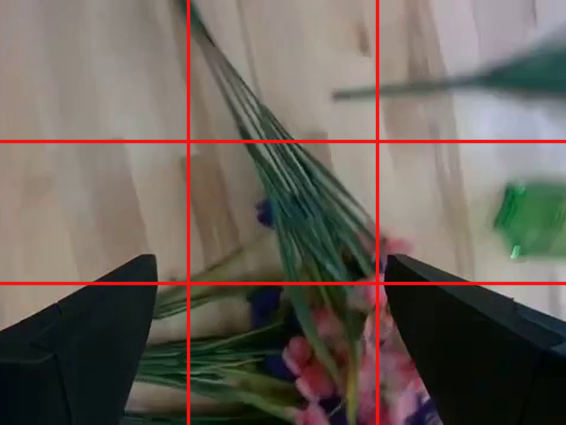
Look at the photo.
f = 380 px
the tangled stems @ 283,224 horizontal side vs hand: Right
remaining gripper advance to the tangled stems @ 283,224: 0.132m
